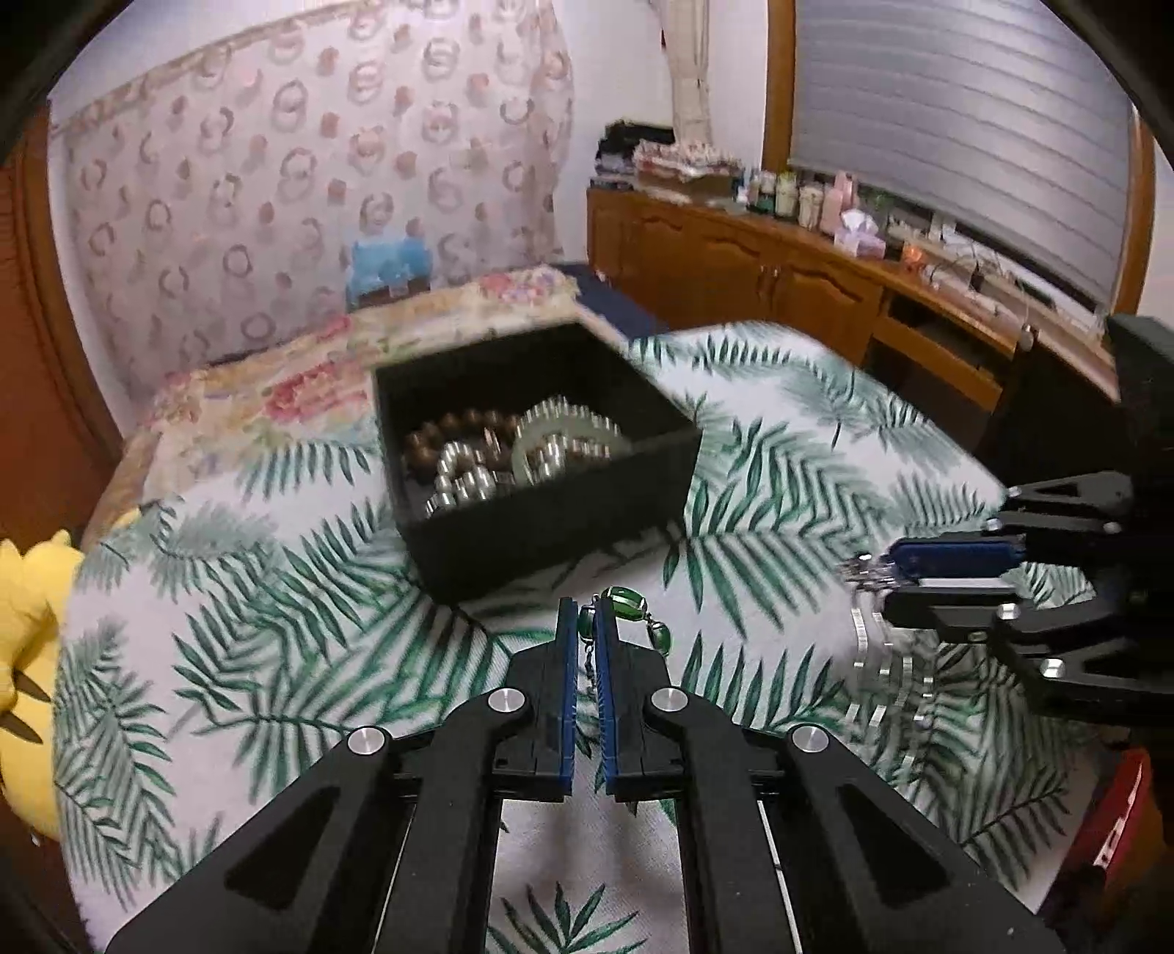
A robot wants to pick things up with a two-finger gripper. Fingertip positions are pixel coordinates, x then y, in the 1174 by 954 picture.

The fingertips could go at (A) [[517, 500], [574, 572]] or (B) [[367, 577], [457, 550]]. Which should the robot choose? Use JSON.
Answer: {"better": "A", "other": "finger_hits_object"}

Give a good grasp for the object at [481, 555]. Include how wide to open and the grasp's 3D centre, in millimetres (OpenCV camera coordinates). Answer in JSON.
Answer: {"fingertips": [[354, 500], [442, 465]], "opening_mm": 47, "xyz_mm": [-89, -8, 202]}

